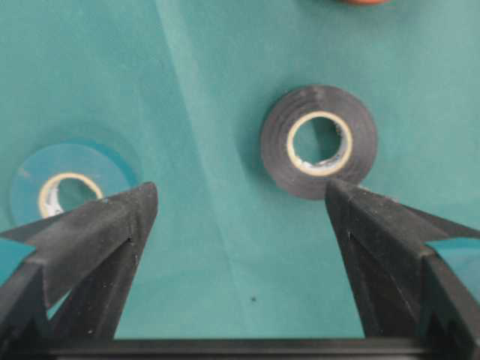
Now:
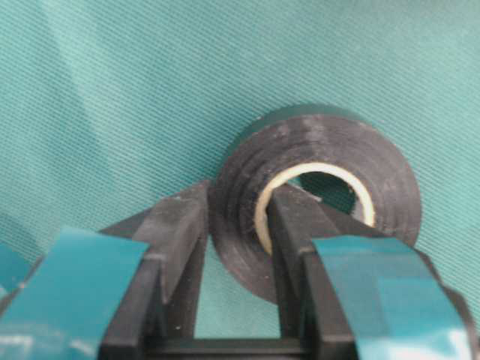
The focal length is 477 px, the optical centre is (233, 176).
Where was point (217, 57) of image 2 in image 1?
[252, 49]
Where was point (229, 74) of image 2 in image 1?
[258, 59]
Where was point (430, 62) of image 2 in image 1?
[370, 58]
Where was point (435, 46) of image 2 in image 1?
[372, 49]
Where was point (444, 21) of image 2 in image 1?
[377, 35]
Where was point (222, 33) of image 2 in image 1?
[255, 36]
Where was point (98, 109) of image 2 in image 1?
[182, 75]
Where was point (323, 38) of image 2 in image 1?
[311, 41]
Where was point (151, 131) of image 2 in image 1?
[212, 90]
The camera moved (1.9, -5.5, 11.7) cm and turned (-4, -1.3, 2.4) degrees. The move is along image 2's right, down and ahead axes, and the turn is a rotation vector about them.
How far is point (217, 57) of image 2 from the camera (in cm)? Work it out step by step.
Same point in image 1: (252, 49)
Lens distortion: small
Without the rotation = (252, 49) rotated by (4, 1.3, -2.4) degrees = (257, 12)
Shift in y = 12 - 57 = -45 px
Pixels from centre = 12 - 176 = -164 px
Depth = (focal length * move down - pixels from centre * move ahead) / shift = (477 * (-5.5) - (-164) * 11.7) / (-45) = (-2623.5 - (-1918.8)) / (-45) = -704.7 / (-45) = 15.7 cm
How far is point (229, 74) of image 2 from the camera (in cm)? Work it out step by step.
Same point in image 1: (258, 59)
Lens distortion: small
Without the rotation = (258, 59) rotated by (4, 1.3, -2.4) degrees = (264, 22)
Shift in y = 22 - 74 = -52 px
Pixels from centre = 22 - 176 = -154 px
Depth = (focal length * move down - pixels from centre * move ahead) / shift = (477 * (-5.5) - (-154) * 11.7) / (-52) = (-2623.5 - (-1801.8)) / (-52) = -821.7 / (-52) = 15.8 cm
